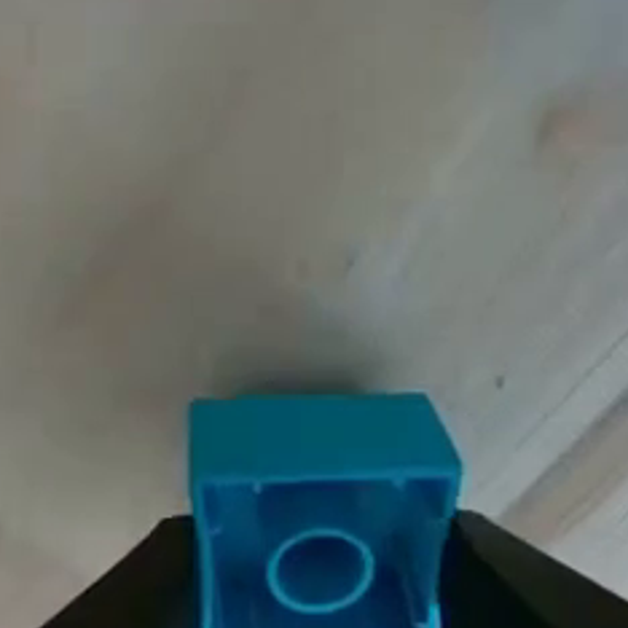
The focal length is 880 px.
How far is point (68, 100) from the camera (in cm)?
9.6
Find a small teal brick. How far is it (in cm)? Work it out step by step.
Pixel: (320, 519)
Edges: (198, 538), (447, 534)
Span in pixels = √((447 - 198)² + (538 - 534)²) = 249 px
True span ≈ 2.9 cm
Depth = focal length · true span / span in pixels = 880 · 2.9 / 249 = 10.2 cm
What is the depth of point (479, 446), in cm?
12.1
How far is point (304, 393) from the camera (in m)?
0.115
